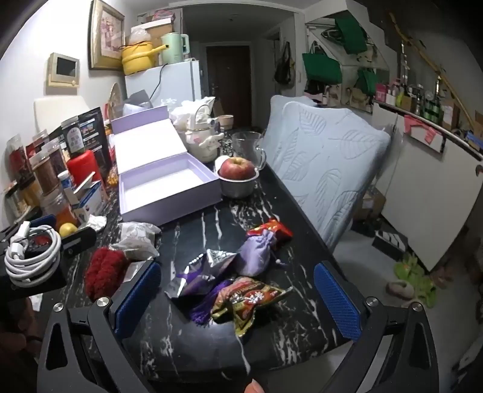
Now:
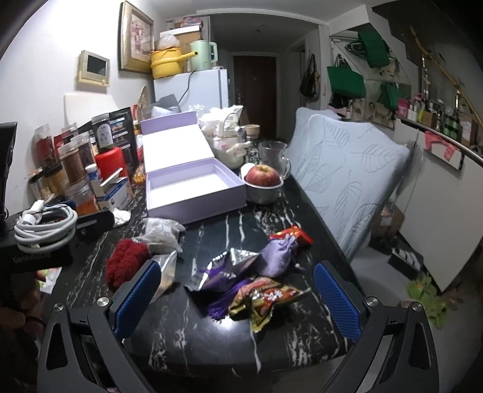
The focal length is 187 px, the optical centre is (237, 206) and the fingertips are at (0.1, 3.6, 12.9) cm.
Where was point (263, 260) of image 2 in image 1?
[242, 259]
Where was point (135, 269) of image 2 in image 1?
[114, 279]
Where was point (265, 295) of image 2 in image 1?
[245, 298]
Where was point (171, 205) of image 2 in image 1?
[145, 207]
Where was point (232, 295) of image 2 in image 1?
[213, 298]
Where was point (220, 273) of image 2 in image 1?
[199, 276]
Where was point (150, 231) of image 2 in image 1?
[124, 237]
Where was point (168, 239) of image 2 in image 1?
[143, 244]
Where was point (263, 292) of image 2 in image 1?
[243, 295]
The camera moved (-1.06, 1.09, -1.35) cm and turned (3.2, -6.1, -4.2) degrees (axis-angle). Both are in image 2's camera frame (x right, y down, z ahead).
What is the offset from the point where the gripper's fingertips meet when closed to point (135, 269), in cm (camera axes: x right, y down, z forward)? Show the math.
Same point in image 1: (114, 279)
Lens distortion: too large to triangulate
Estimated depth ≈ 23.7 cm
Right of the camera ≈ -15.2 cm
Down from the camera ≈ 9.4 cm
From the fingertips = (right, down, depth) - fingertips = (-15.2, 9.4, 23.7) - (0.1, 3.6, 12.9) = (-15.3, 5.8, 10.8) cm
Between the fingers? no
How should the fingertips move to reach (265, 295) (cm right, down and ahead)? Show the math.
Same point in image 1: (245, 298)
Lens distortion: small
With the camera's turn undone = (245, 298) rotated by (-3.2, 6.1, 4.2) degrees = (258, 313)
Disparity in y = 313 - 295 = 18 px
Pixels from centre = 313 - 206 = 107 px
Depth = (focal length * move down - pixels from centre * move ahead) / disparity = (187 * 1.09 - 107 * (-1.35)) / 18 = (203.83 - (-144.45)) / 18 = 348.28 / 18 = 19.3 cm
Right of the camera ≈ 3.2 cm
Down from the camera ≈ 10.1 cm
From the fingertips = (right, down, depth) - fingertips = (3.2, 10.1, 19.3) - (0.1, 3.6, 12.9) = (3.1, 6.5, 6.4) cm
Between the fingers? no
